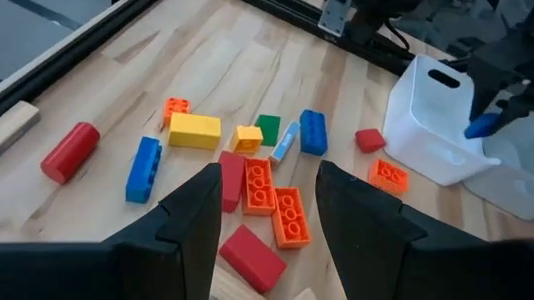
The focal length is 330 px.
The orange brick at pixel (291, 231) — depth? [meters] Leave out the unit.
0.350
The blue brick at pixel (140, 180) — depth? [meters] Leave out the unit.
0.327
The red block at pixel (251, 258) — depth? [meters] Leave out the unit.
0.313
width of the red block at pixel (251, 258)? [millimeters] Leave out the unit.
38
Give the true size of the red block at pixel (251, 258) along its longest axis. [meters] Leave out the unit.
0.060
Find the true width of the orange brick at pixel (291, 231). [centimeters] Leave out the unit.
3.8
